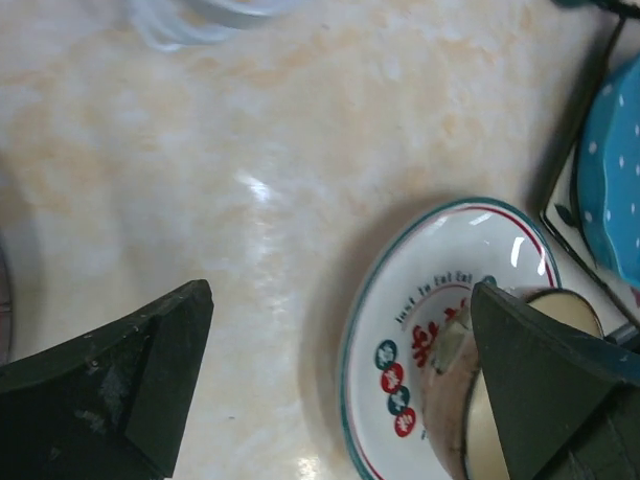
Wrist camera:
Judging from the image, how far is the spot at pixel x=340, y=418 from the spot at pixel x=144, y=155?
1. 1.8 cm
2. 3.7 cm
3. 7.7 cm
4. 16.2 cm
4
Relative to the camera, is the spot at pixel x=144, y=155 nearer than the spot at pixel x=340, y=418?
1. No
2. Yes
2
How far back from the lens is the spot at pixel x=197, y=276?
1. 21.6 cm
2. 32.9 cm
1
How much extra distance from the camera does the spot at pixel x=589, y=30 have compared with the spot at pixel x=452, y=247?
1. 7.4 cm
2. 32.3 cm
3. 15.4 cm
1
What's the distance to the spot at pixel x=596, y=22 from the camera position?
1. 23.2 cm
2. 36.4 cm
2
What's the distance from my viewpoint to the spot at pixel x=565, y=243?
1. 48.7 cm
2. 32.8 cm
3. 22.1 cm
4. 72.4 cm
2
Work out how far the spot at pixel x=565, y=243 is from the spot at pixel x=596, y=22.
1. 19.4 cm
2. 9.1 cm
1
